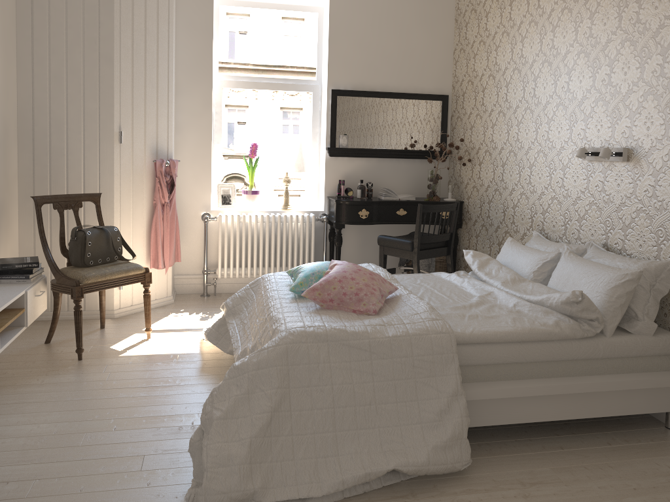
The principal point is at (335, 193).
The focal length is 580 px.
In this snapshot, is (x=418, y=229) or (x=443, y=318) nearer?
(x=443, y=318)

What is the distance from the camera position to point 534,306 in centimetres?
264

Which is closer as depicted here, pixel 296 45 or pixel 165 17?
pixel 165 17

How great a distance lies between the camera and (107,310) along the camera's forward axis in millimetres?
4035

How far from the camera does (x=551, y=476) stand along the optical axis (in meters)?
2.18

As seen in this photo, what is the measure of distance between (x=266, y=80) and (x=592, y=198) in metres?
2.92

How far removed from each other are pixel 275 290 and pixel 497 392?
117 cm

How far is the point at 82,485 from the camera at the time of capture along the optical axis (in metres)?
2.04

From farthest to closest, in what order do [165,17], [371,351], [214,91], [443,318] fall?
[214,91] → [165,17] → [443,318] → [371,351]

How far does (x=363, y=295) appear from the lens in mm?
2521

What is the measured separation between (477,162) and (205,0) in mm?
2537

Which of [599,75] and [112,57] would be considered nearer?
[599,75]

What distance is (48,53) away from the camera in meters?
3.84

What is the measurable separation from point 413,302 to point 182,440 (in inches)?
44.9

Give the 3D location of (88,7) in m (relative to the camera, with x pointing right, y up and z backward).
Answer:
(-1.65, 1.24, -3.87)

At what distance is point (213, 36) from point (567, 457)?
405cm

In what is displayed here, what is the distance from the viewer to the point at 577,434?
253 cm

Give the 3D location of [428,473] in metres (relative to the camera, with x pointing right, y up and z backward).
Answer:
(0.34, -1.01, -2.07)

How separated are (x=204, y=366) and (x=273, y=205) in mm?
2131

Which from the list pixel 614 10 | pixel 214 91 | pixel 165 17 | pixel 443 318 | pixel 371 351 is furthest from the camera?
pixel 214 91

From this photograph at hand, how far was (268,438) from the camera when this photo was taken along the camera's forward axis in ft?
6.61

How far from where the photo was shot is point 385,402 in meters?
2.18

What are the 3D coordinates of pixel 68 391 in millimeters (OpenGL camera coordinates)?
(-1306, -972, -2827)
